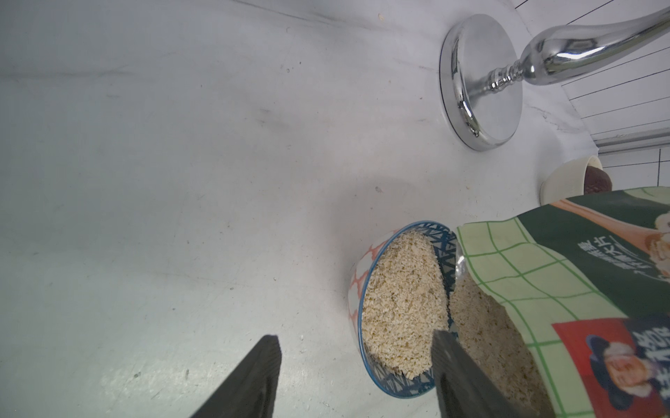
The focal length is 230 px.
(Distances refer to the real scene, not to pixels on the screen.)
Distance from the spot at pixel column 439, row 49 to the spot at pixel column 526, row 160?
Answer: 23.6 cm
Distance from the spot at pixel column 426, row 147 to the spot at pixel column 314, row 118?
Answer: 13.2 cm
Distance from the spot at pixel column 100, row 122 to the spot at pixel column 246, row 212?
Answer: 8.5 cm
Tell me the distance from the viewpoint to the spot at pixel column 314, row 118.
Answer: 18.7 cm
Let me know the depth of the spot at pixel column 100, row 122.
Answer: 12.3 cm
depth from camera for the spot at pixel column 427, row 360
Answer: 18.6 cm
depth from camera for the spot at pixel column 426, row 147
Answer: 25.5 cm
